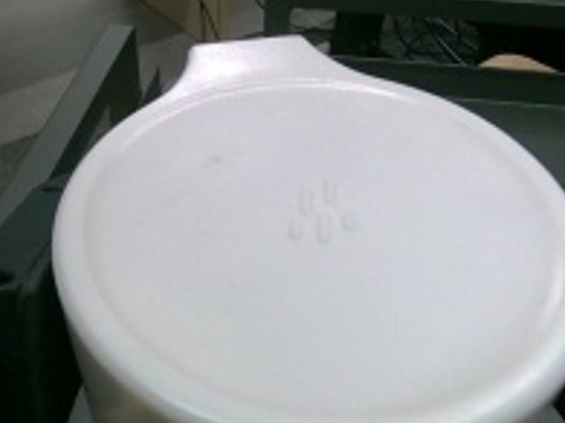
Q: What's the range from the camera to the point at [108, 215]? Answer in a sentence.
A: The camera is 0.073m from the point at [108, 215].
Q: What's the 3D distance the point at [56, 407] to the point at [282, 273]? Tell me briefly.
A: Looks like 0.033m.
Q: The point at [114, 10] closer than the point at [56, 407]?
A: No.
